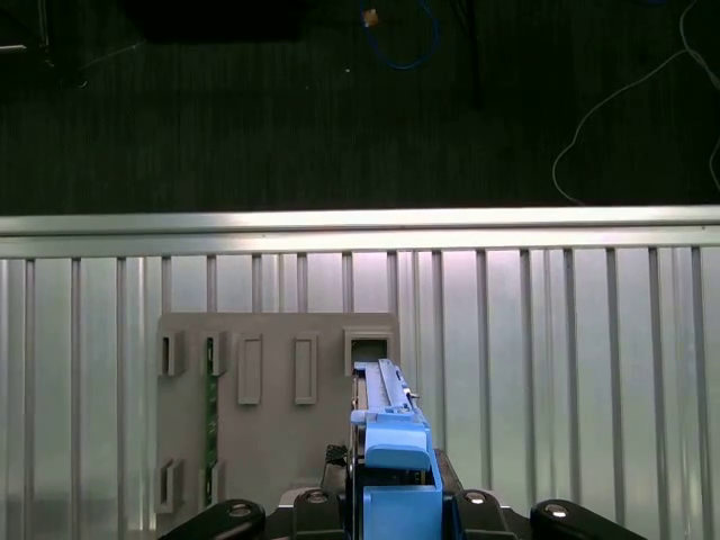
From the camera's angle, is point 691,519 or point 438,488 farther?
point 691,519

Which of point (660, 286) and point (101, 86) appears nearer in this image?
point (660, 286)

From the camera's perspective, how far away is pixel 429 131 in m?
1.223

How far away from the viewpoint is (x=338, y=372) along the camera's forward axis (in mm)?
380

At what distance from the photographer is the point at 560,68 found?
1251 millimetres

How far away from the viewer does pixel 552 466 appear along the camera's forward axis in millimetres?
393

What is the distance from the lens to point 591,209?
398mm

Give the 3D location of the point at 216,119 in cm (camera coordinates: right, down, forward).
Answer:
(-39.1, -42.3, 120.3)

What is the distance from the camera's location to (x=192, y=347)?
376mm

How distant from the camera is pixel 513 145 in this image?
1.234 m

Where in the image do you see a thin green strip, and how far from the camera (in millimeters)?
[208,416], 358 millimeters

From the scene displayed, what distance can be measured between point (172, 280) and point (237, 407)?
0.407ft

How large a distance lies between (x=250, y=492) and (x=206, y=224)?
0.233 metres

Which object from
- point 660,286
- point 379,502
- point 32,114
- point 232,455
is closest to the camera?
point 379,502

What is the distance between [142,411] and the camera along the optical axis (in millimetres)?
384

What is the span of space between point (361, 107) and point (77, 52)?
0.790 metres

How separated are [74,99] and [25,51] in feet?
0.474

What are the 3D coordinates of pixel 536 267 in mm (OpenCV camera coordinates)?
(158, -8, 399)
